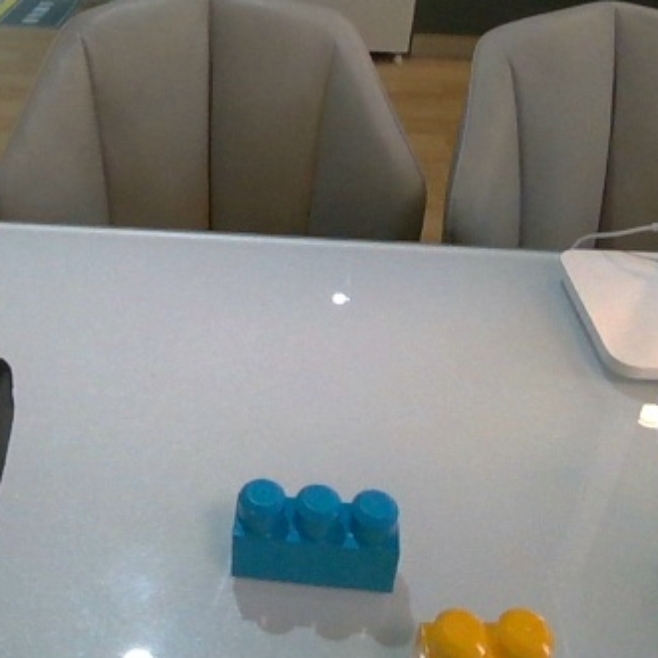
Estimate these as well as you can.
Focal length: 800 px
range to the blue brick near (307, 539) (cm) ... 44
the blue brick near (307, 539) max extent (cm) ... 9
